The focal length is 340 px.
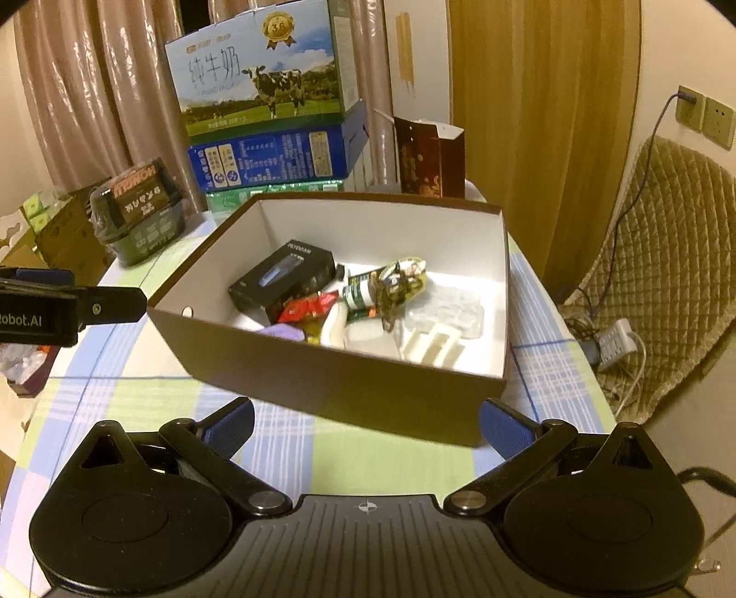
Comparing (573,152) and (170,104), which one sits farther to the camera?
(170,104)

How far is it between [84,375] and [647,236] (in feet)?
3.66

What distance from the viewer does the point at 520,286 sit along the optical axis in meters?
0.44

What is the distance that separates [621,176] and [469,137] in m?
0.47

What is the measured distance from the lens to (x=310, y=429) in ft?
1.06

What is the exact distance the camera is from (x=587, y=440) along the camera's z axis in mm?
75

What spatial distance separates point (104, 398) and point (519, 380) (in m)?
0.53

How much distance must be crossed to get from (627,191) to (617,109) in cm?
20.9

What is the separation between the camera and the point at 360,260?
49.1cm

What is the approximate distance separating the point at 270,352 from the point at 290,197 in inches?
10.46

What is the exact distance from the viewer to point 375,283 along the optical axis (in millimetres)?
412

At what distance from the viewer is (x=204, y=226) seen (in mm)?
643

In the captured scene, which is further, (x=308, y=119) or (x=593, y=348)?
(x=593, y=348)

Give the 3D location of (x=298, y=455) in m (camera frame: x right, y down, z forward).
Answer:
(-0.066, 0.134, 0.306)

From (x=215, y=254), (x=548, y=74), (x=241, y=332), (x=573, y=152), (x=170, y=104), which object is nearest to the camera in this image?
(x=241, y=332)

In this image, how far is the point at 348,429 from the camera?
0.32 meters

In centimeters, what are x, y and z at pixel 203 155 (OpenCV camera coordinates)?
(-28.1, -27.5, 49.2)

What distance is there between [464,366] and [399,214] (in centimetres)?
20.4

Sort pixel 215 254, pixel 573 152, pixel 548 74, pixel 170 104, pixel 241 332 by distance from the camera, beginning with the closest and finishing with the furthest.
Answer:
pixel 241 332, pixel 215 254, pixel 548 74, pixel 573 152, pixel 170 104

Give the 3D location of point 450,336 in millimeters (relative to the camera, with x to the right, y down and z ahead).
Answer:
(88, 22, 357)

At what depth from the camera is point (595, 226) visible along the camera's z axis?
2.623 ft

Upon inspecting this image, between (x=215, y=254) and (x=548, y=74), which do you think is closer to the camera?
(x=215, y=254)

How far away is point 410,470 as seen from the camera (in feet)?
0.94
